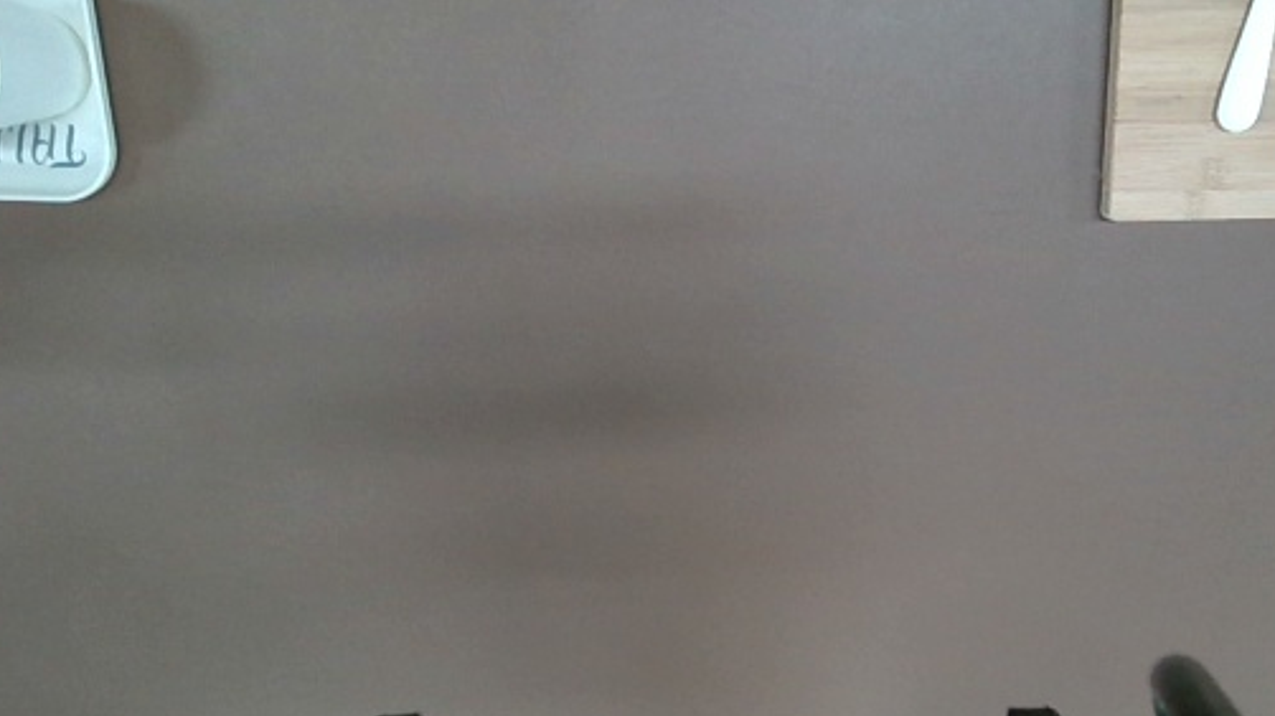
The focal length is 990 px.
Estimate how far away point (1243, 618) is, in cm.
63.7
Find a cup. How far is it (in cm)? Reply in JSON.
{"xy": [26, 72], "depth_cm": 49.0}
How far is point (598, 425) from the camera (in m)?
0.601
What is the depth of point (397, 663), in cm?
64.9
